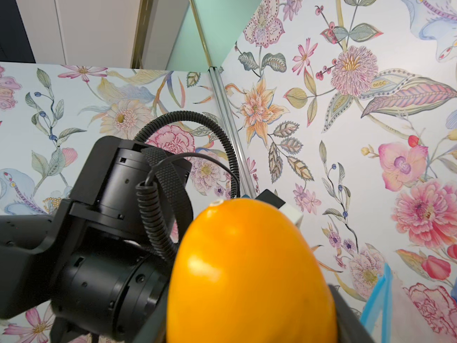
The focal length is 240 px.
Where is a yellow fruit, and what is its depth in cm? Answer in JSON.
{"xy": [235, 309], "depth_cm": 6.2}
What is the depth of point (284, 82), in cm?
62.1
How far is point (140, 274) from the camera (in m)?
0.155
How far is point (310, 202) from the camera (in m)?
0.610
